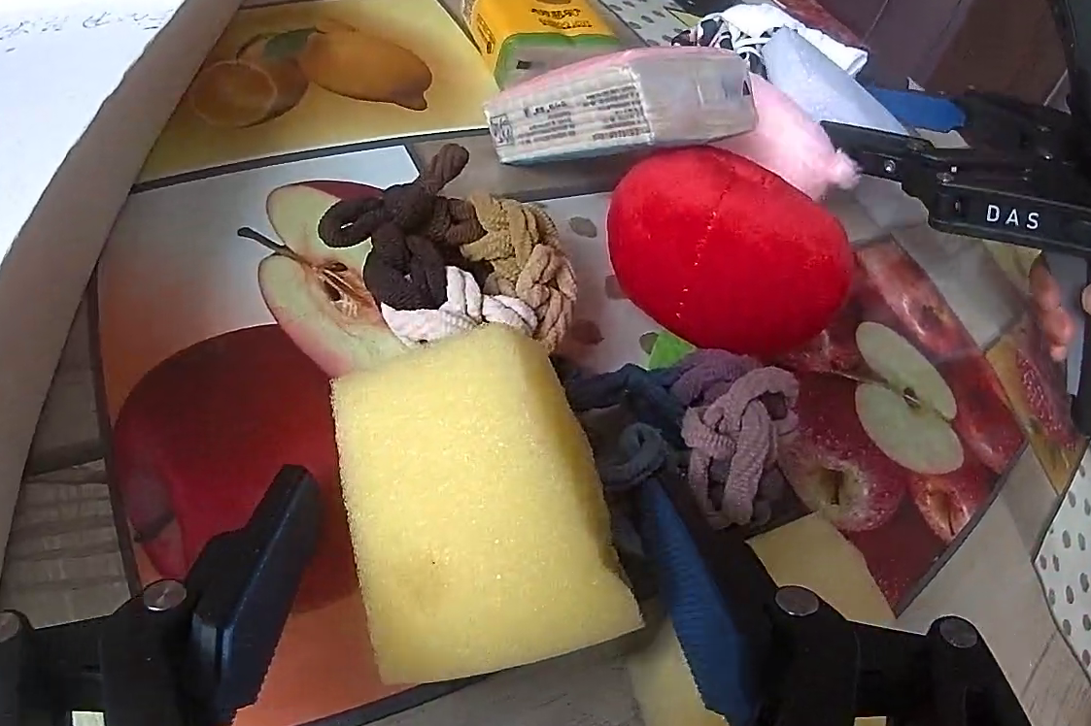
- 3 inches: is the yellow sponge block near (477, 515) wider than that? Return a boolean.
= false
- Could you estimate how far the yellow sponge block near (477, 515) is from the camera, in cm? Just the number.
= 9.3
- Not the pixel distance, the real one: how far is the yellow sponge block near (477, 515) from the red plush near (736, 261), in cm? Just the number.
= 8.4
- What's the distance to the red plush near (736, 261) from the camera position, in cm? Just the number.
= 12.9
